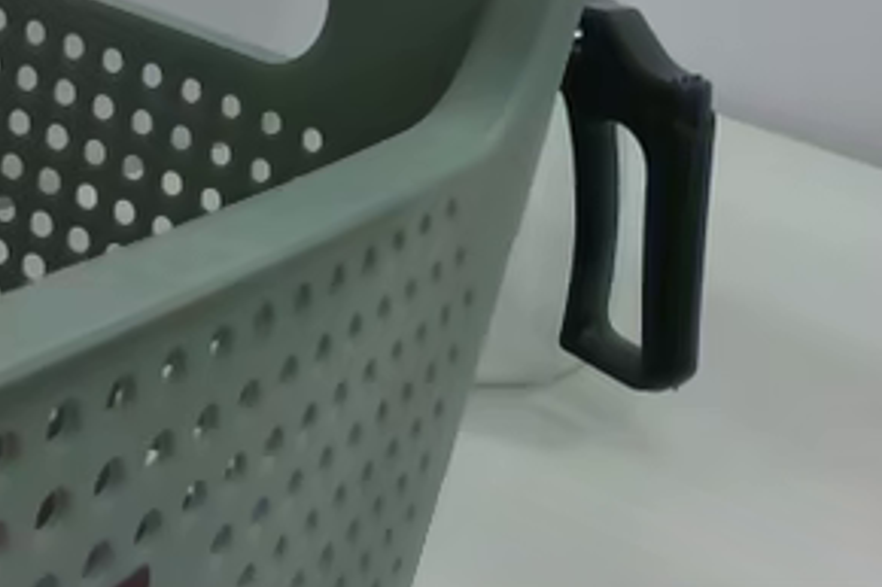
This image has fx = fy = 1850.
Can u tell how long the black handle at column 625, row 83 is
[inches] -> I'd say 4.2 inches.
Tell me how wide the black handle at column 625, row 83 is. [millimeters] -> It measures about 39 millimeters.
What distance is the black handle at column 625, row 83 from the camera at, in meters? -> The depth is 0.510 meters.
